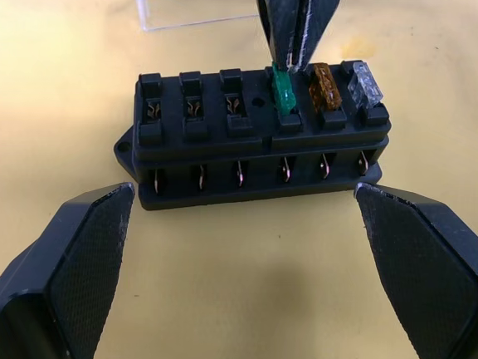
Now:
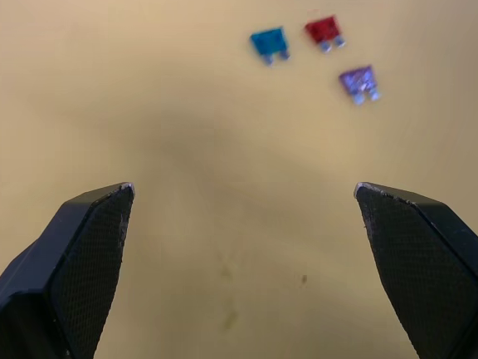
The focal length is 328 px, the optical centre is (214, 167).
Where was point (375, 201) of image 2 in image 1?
on the gripper
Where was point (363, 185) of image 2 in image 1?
on the gripper
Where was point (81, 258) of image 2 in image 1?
on the gripper
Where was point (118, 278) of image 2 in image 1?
on the gripper
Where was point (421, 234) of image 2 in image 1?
on the gripper
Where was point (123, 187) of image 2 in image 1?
on the gripper
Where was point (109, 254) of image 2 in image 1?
on the gripper
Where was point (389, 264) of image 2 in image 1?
on the gripper
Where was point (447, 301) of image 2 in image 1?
on the gripper
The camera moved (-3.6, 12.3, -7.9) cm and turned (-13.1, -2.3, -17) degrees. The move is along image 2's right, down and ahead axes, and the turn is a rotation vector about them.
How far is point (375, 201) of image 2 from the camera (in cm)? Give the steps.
Same point in image 1: it moves with the camera, so can't triangulate
Depth ≈ 9.2 cm
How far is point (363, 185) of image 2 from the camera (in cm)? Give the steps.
Same point in image 1: it moves with the camera, so can't triangulate
Depth ≈ 9.9 cm
